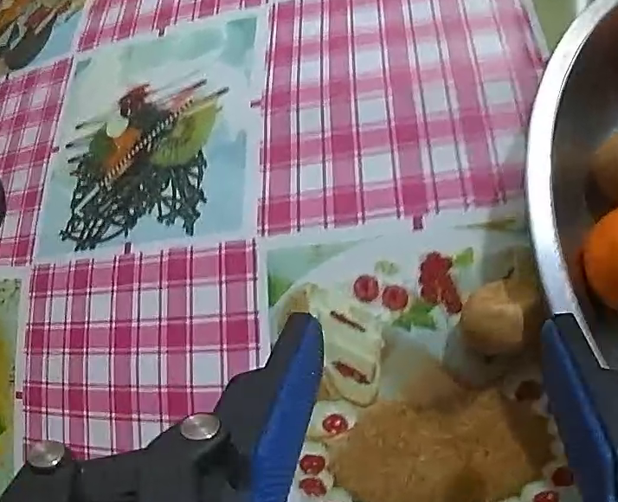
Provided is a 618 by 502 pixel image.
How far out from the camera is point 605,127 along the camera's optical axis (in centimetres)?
17.4

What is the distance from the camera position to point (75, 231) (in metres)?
0.24

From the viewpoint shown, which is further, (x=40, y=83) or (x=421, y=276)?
(x=40, y=83)

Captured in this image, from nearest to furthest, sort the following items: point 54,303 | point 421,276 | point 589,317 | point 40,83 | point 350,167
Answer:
point 589,317, point 421,276, point 350,167, point 54,303, point 40,83

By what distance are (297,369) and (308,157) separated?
12.7cm

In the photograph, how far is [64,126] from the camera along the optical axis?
0.867ft

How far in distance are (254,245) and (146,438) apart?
89mm

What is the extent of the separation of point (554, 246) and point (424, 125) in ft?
0.27

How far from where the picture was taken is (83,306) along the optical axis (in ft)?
0.73

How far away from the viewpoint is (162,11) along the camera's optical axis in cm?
27.1

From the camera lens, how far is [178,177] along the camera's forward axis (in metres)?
0.23

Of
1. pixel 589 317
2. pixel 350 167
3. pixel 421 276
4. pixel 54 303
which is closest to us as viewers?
pixel 589 317

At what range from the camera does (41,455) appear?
0.254 feet

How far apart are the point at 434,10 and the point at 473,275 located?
12.8 centimetres

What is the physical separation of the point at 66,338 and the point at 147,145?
3.81 inches

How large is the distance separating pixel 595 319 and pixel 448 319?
0.167 ft

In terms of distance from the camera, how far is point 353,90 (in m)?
0.22

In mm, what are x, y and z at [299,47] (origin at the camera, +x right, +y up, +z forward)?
(-7, 94, 236)

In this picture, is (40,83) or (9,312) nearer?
(9,312)

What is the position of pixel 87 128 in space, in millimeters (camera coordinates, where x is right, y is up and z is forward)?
(-119, 60, 259)

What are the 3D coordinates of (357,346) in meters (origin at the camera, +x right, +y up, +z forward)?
(0.016, -0.034, 0.185)

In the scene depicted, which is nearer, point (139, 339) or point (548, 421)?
point (548, 421)

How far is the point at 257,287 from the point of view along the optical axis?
7.98 inches
